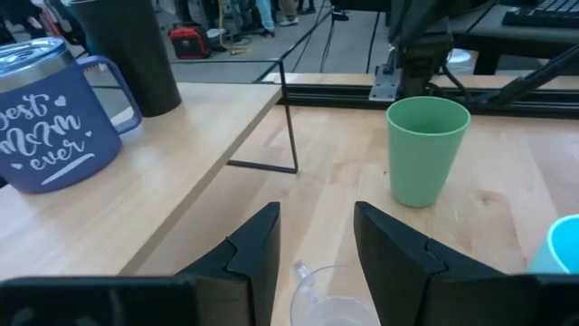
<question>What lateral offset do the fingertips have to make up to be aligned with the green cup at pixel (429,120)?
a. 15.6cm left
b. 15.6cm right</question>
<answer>b</answer>
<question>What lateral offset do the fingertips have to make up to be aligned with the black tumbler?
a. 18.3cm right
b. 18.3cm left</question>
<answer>b</answer>
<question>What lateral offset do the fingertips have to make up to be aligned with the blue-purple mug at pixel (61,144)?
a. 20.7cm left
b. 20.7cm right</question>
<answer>a</answer>
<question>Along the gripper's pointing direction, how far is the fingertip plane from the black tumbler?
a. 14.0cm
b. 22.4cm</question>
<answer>b</answer>
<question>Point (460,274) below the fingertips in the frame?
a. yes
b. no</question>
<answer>a</answer>
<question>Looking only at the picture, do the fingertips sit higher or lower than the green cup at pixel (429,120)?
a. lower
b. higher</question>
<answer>a</answer>
